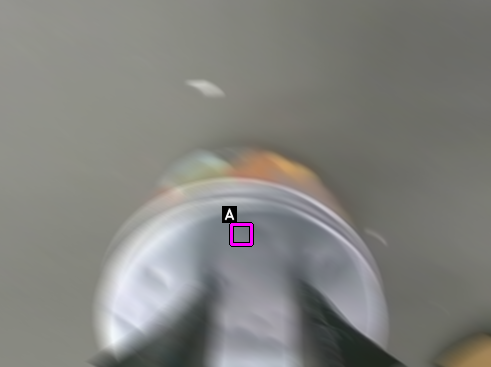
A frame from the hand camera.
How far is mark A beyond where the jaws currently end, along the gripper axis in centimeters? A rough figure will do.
1
